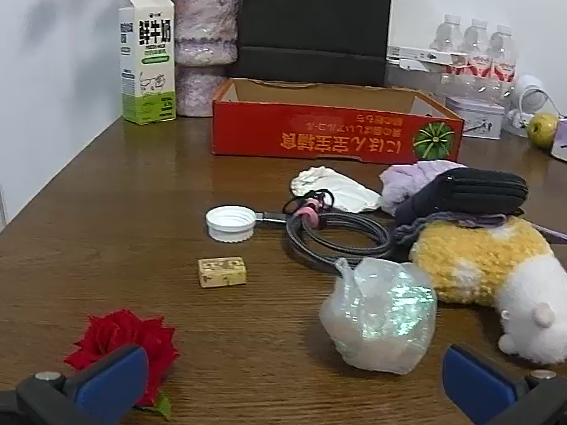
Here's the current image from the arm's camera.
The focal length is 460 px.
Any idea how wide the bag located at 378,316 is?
6.0 centimeters
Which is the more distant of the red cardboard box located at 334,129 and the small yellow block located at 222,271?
the red cardboard box
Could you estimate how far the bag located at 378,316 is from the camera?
22.1 centimeters
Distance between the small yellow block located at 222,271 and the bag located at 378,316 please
12.9 centimeters
